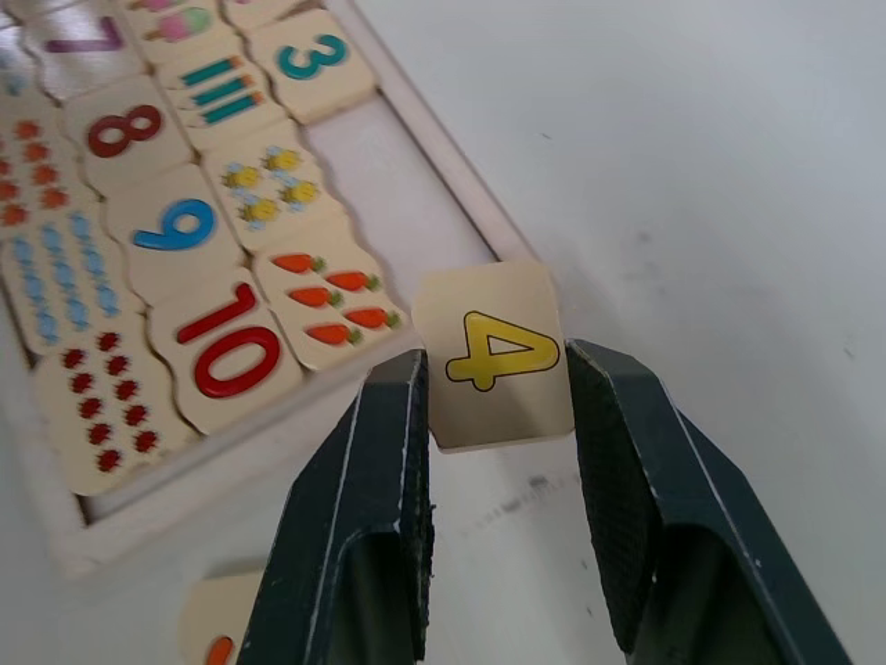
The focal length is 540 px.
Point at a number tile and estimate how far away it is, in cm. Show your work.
Position in the image: (321, 76)
Endpoints: (274, 86), (349, 41)
Size in the image = sqrt((349 - 274)^2 + (86 - 41)^2) = 87 px
Real size ≈ 2.7 cm
Distance from the camera = focal length * real size / size in the image = 540 * 2.7 / 87 = 16.8 cm
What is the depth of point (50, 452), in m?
0.123
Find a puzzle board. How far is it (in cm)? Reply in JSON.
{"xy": [146, 252], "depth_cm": 13.8}
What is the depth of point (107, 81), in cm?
15.6
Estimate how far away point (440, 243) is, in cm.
14.3
